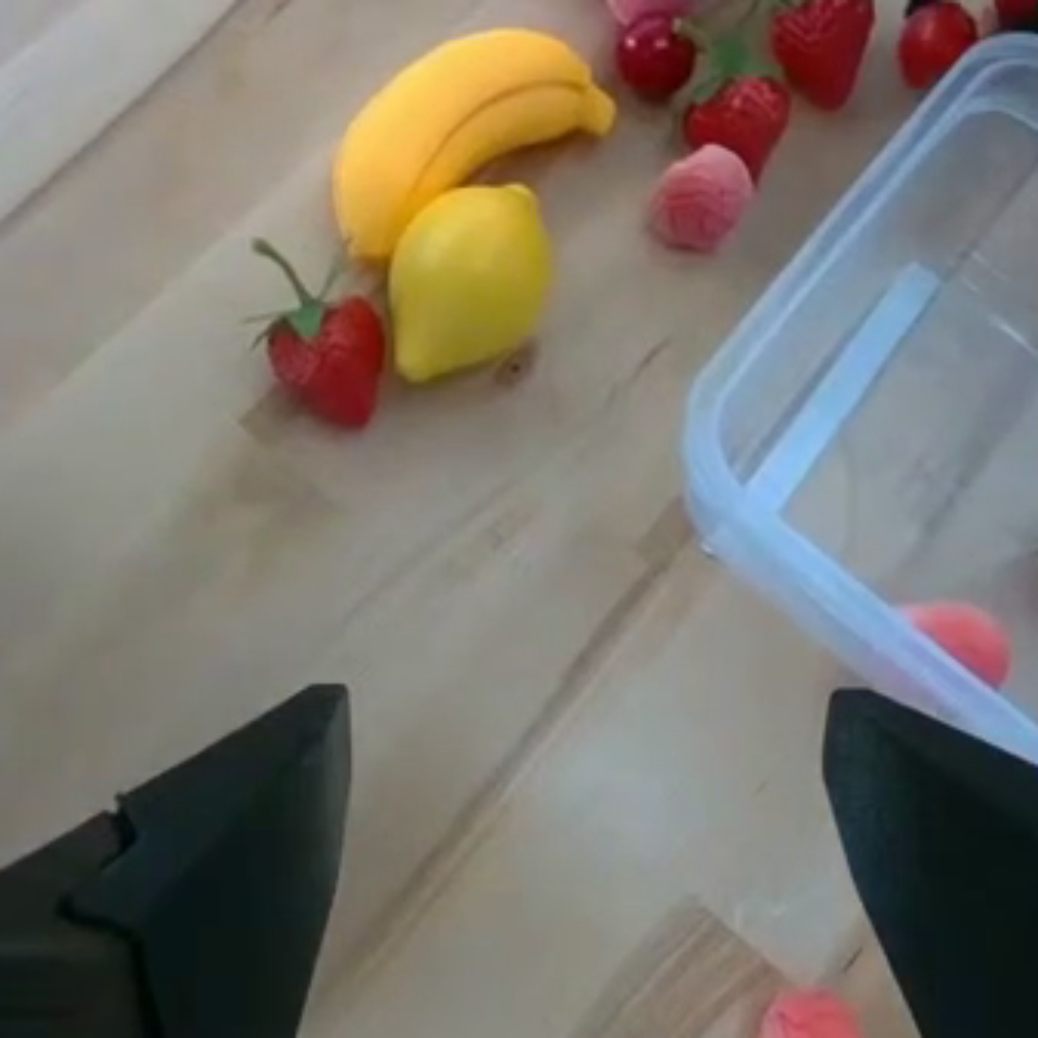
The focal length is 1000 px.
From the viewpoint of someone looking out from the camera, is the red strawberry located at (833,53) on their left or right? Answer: right
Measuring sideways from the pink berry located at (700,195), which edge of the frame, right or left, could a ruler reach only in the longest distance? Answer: left
